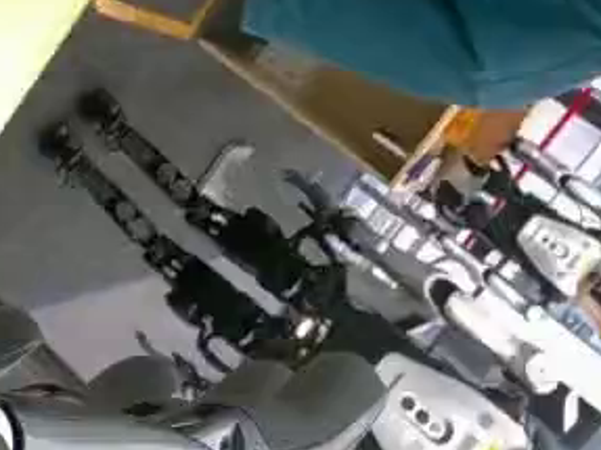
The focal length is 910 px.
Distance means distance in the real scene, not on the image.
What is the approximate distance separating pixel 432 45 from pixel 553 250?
364.9cm

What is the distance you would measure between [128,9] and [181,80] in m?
0.59

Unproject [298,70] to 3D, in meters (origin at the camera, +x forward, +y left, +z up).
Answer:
(3.230, 0.015, 0.551)

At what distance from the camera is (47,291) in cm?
311.5

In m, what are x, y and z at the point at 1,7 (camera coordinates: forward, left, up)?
(0.543, 0.189, 0.137)

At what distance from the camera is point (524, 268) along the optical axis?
14.605ft

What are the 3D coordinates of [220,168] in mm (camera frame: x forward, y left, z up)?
(3715, 333, 233)

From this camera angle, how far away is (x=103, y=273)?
345.4cm

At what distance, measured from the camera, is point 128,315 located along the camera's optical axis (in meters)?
3.91

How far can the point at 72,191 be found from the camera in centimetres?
273.7

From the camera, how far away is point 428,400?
2.14 m

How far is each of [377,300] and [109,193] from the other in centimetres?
74.9

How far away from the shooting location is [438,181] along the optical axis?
9.477 ft

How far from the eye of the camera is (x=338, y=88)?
302.8 cm

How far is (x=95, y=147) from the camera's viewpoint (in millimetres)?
2613
